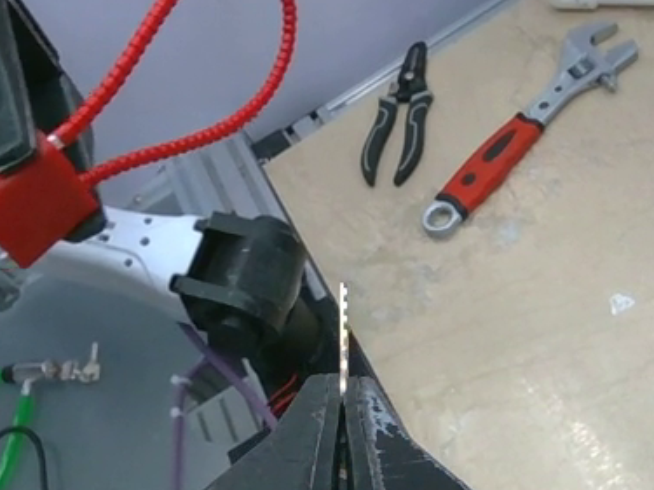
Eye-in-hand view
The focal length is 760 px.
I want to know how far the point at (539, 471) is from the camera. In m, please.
0.492
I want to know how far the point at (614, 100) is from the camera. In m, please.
0.635
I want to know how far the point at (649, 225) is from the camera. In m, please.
0.559
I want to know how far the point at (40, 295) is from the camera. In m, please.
0.781
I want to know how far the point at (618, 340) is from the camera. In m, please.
0.520
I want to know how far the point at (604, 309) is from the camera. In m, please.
0.536
